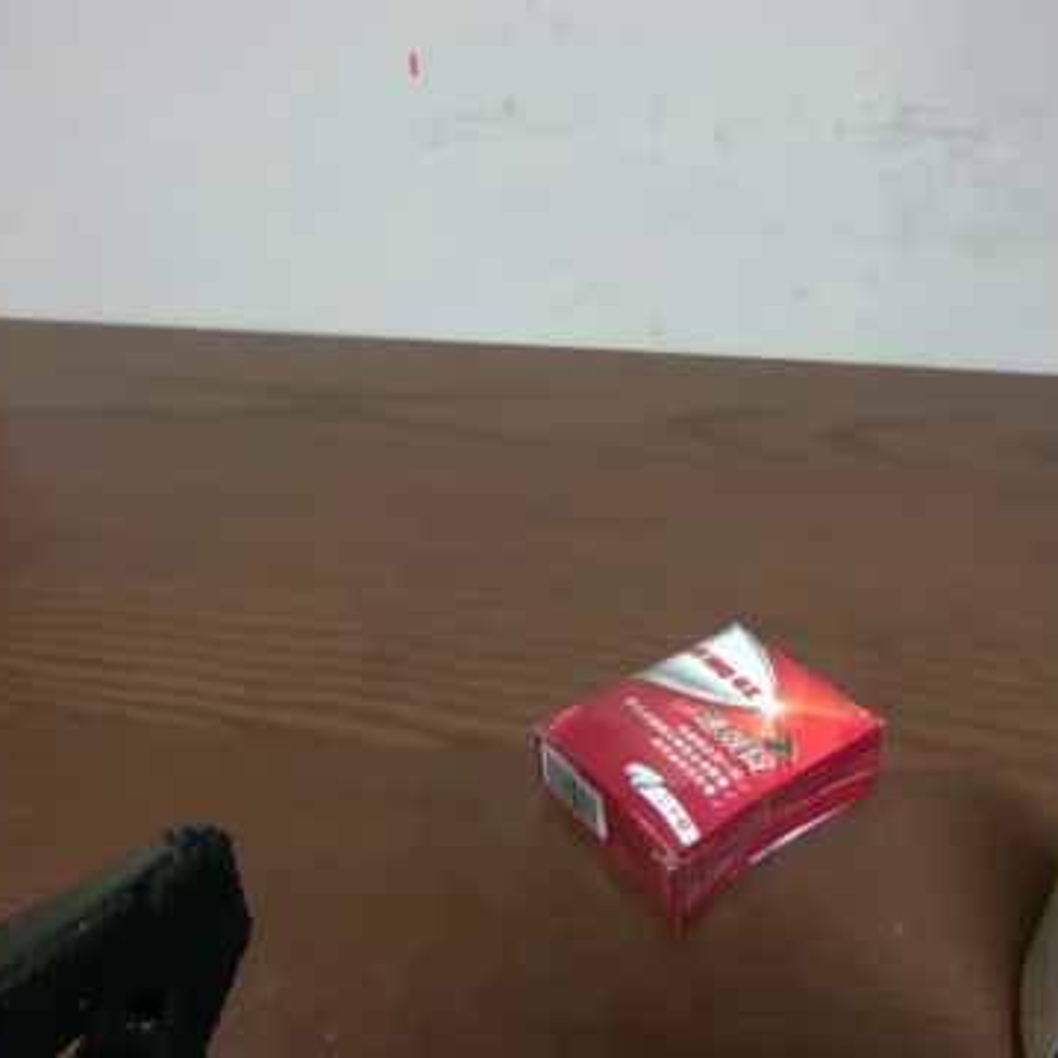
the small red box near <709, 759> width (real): 9 centimetres
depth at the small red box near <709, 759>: 28 centimetres
